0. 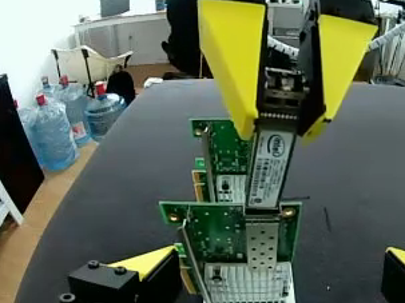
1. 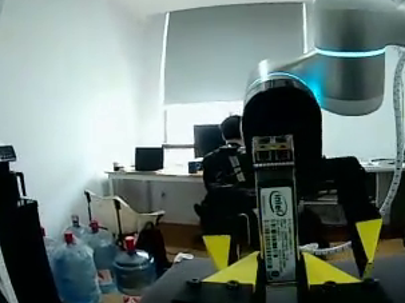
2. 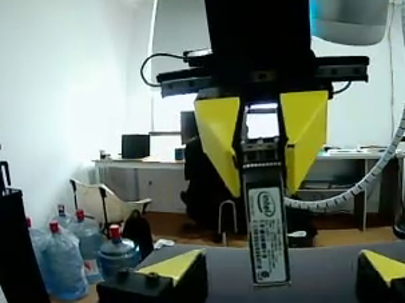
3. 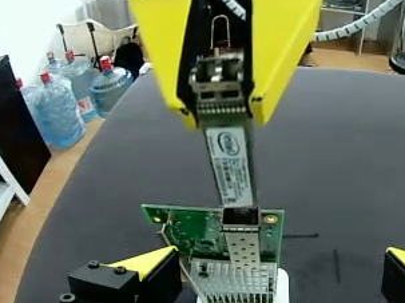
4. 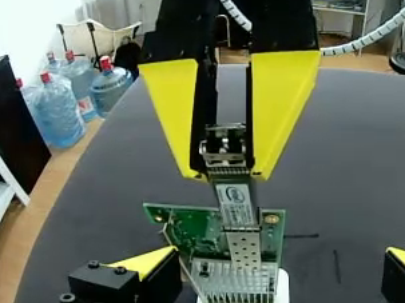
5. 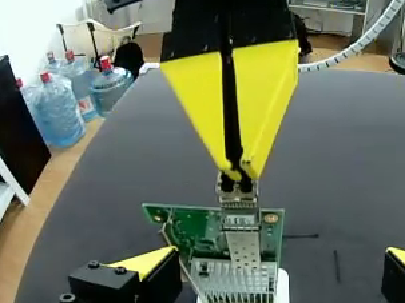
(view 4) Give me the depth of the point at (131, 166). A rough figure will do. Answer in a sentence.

Looking through the camera, the point at (131, 166) is about 0.4 m away.

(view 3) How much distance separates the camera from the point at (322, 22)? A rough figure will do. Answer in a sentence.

In camera coordinates, the point at (322, 22) has a depth of 2.4 m.

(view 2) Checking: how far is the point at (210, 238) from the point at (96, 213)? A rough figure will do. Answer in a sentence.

The point at (96, 213) lies at a distance from the point at (210, 238) of about 1.1 m.

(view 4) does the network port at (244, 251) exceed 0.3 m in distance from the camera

no

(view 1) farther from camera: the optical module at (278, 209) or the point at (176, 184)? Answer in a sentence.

In terms of distance to the camera, between the optical module at (278, 209) and the point at (176, 184) the larger belongs to the point at (176, 184).

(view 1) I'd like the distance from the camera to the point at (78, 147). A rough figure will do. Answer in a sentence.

Along the camera's viewing axis, the point at (78, 147) is 2.4 m out.

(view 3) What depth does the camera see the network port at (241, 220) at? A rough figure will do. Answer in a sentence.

The estimated depth of the network port at (241, 220) from the camera is 0.1 m.

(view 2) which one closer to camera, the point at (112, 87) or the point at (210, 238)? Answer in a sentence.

Depth-wise, of the point at (112, 87) and the point at (210, 238), the nearer is the point at (210, 238).

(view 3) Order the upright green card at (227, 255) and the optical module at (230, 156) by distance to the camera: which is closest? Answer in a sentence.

Of the optical module at (230, 156) and the upright green card at (227, 255), the one nearer the lens is the optical module.

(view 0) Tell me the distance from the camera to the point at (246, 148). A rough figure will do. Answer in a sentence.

The point at (246, 148) lies at roughly 0.2 m from the camera.

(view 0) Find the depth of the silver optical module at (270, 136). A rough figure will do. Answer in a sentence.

Along the camera's viewing axis, the silver optical module at (270, 136) is 0.1 m out.

